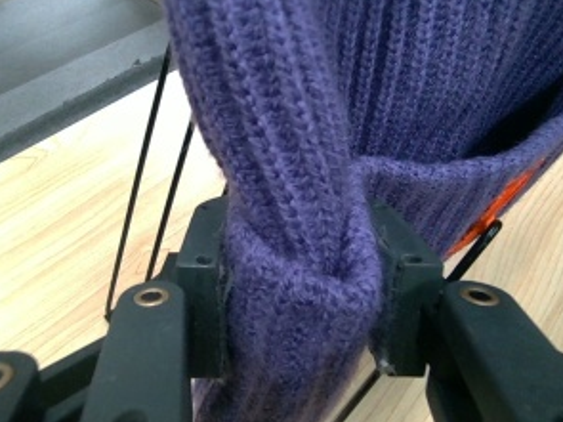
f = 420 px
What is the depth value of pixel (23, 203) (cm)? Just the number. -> 34
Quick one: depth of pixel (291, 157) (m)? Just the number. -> 0.07
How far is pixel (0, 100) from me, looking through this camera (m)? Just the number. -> 1.29
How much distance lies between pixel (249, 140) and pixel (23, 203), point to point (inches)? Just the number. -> 14
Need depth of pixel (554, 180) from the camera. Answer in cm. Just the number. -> 39
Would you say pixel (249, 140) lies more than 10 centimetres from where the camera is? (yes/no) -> No.
